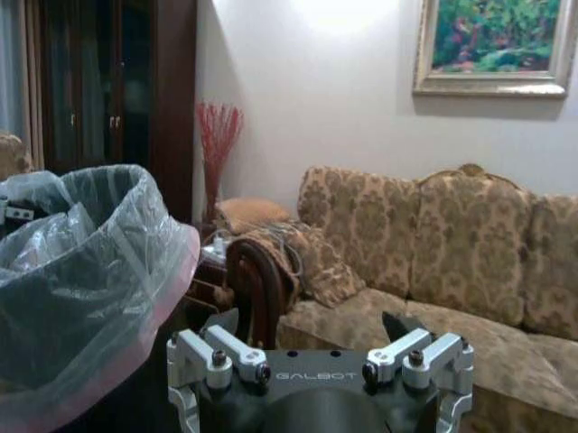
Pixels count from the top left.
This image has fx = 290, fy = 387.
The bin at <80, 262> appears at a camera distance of 0.28 m.
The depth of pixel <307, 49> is 2.22 m.
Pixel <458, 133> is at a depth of 1.86 m.
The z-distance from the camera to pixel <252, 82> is 2.44 m.
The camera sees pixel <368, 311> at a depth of 1.42 m.
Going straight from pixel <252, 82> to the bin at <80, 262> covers 2.34 m.
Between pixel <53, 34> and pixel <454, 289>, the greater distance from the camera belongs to pixel <53, 34>.
